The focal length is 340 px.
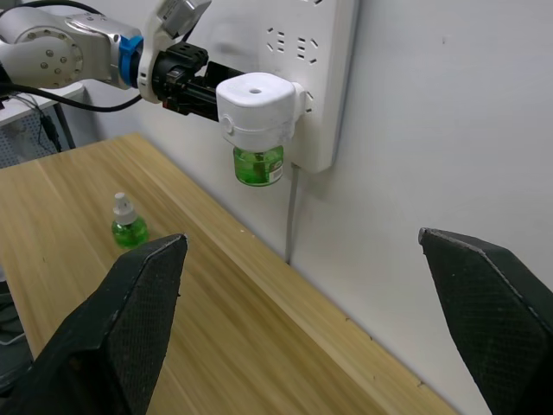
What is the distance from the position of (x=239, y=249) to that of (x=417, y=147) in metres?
0.27

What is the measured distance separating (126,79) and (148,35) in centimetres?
5.2

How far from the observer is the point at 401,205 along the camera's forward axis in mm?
302

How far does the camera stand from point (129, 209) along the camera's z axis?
45.0 cm

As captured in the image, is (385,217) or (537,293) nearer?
(537,293)

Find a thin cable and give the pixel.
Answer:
[291,213]

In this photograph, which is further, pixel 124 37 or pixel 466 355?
pixel 124 37

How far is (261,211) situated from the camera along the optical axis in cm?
48.7

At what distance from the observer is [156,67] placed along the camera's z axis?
296mm

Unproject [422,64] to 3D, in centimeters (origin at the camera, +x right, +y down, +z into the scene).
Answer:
(10.4, -10.4, 24.2)

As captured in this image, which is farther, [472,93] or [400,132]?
[400,132]

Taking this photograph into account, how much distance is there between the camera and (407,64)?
0.817ft

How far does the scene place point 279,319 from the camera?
38.6 centimetres

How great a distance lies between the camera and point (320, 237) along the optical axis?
41.1 cm

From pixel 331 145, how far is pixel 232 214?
27.5 cm

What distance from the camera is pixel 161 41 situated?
28.8cm

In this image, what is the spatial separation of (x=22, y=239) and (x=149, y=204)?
172mm

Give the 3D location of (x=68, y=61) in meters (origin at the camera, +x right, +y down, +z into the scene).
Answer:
(-0.181, -0.127, 0.289)
